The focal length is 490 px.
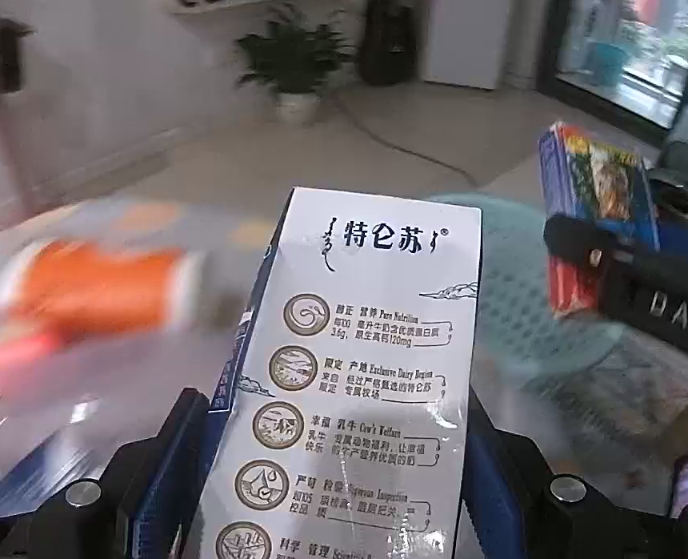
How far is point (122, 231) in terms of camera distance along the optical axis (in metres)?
0.344

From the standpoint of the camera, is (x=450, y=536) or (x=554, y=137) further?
(x=554, y=137)

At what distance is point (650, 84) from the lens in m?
3.066

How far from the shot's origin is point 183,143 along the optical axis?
1.964 metres

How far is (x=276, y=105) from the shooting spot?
205.3 centimetres

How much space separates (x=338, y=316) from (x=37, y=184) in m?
1.884

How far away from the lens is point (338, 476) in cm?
9.0

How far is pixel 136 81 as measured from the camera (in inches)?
65.57

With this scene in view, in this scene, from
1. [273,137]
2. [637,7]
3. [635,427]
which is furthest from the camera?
[637,7]

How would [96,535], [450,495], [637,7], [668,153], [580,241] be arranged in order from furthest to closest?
[637,7], [668,153], [580,241], [450,495], [96,535]

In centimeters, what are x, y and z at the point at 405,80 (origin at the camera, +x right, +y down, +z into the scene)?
(36.0, -114.7, 267.9)

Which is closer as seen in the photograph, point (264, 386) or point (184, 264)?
point (264, 386)

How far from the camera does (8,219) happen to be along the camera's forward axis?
4.903ft

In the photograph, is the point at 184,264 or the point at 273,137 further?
the point at 273,137

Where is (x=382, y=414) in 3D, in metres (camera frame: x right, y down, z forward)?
(0.008, 0.027, 0.097)

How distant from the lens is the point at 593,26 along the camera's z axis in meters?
3.137

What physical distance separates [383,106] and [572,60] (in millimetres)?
1674

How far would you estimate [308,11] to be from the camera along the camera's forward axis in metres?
2.070

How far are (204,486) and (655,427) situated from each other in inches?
30.30

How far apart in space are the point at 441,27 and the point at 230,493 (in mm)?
2797

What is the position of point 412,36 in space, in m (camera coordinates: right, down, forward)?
(0.400, -1.384, 2.560)

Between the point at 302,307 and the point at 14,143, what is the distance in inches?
61.95
